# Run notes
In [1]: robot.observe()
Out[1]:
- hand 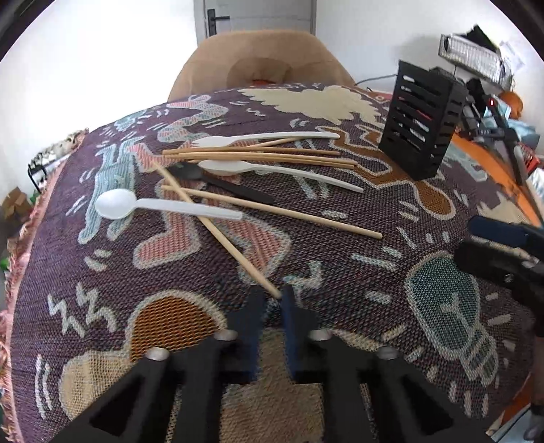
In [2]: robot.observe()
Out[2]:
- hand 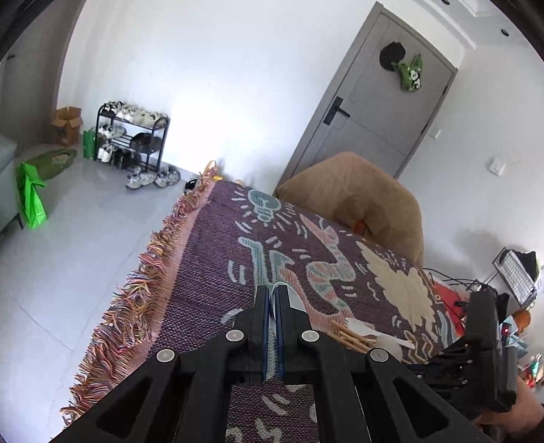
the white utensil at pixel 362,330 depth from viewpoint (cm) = 28.8
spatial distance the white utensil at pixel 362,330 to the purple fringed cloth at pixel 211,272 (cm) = 23.8
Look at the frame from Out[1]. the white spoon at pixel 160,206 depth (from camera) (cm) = 17.5
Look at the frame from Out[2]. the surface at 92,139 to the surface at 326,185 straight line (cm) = 188.9
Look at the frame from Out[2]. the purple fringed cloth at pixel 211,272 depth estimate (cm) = 27.2
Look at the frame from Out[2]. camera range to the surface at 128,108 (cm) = 127.4
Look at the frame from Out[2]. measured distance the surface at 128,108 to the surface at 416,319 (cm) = 197.6
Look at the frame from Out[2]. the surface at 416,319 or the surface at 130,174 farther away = surface at 130,174
